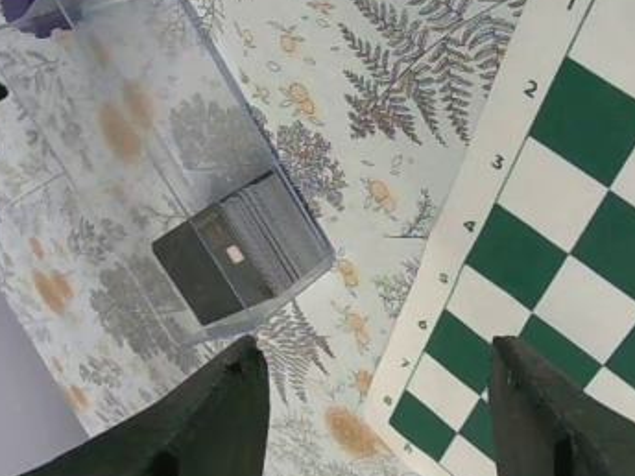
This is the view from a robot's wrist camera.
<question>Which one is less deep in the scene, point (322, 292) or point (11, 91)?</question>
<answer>point (322, 292)</answer>
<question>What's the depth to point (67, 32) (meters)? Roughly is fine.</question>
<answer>0.50m</answer>
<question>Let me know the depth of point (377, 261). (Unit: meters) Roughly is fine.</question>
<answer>0.40m</answer>
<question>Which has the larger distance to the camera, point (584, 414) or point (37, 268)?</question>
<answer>point (37, 268)</answer>
